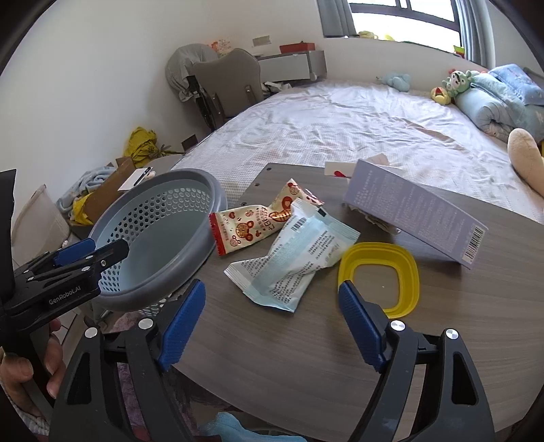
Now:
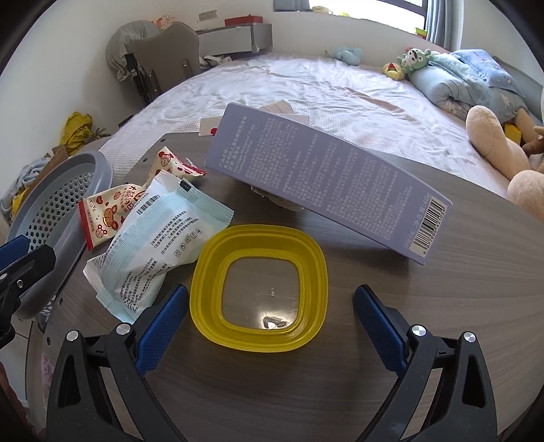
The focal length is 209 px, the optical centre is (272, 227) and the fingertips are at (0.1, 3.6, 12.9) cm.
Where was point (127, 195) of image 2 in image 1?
[262, 214]
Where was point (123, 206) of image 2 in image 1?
[261, 222]
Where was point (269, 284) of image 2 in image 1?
[380, 281]
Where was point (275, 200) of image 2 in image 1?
[382, 225]
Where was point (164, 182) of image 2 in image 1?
[301, 208]
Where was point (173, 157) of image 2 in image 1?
[300, 188]
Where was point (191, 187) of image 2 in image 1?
[326, 213]
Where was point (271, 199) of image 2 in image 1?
[378, 225]
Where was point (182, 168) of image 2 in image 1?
[309, 198]
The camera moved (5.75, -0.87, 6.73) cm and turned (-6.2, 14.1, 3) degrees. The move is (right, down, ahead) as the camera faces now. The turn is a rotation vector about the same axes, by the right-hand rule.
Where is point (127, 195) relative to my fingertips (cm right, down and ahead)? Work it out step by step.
In image 1: (262, 214)
Lens distortion: too large to triangulate
Estimated depth ≈ 14.6 cm
Right of the camera ≈ -12.4 cm
Down from the camera ≈ -2.7 cm
From the fingertips = (right, down, depth) - fingertips = (-12.4, -2.7, 14.6) - (0.1, 3.6, 12.9) = (-12.5, -6.3, 1.7) cm
Between the fingers? no
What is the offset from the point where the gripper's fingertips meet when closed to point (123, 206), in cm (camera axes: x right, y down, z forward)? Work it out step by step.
In image 1: (261, 222)
Lens distortion: too large to triangulate
Estimated depth ≈ 14.1 cm
Right of the camera ≈ -12.3 cm
Down from the camera ≈ -1.7 cm
From the fingertips = (right, down, depth) - fingertips = (-12.3, -1.7, 14.1) - (0.1, 3.6, 12.9) = (-12.4, -5.3, 1.2) cm
Between the fingers? no
